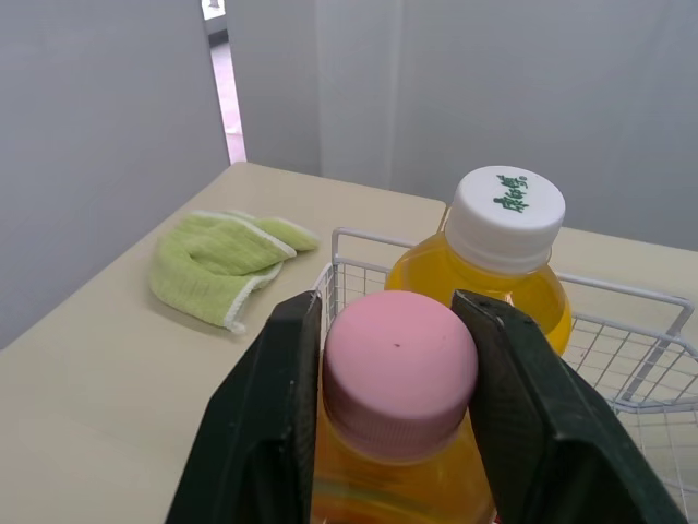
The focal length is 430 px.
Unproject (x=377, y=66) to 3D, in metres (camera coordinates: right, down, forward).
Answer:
(0.053, -0.388, 0.846)

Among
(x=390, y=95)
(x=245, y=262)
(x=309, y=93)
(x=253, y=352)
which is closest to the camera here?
(x=253, y=352)

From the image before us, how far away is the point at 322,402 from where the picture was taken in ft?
0.290

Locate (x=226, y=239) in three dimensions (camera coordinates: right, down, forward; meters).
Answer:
(-0.138, -0.025, 0.474)

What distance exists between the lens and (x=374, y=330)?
0.083 metres

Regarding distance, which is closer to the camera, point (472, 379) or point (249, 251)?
point (472, 379)

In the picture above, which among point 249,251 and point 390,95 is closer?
point 249,251

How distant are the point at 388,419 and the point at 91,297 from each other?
0.549m

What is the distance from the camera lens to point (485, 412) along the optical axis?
0.076 meters

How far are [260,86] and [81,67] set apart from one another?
0.292 m

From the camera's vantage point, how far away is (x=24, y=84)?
0.494m

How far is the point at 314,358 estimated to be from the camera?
0.082 meters

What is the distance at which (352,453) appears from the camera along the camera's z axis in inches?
3.66

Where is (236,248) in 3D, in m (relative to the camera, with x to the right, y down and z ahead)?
(-0.127, -0.015, 0.473)

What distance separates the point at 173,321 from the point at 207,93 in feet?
1.477

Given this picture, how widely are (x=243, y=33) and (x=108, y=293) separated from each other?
1.574 feet

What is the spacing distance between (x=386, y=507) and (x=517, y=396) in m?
0.046

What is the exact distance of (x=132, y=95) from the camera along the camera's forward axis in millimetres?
624

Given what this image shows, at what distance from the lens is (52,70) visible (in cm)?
51.7

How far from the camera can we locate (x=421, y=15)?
82.4 centimetres

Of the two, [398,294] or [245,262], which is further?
[245,262]

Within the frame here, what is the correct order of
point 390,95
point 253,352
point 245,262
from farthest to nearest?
point 390,95, point 245,262, point 253,352
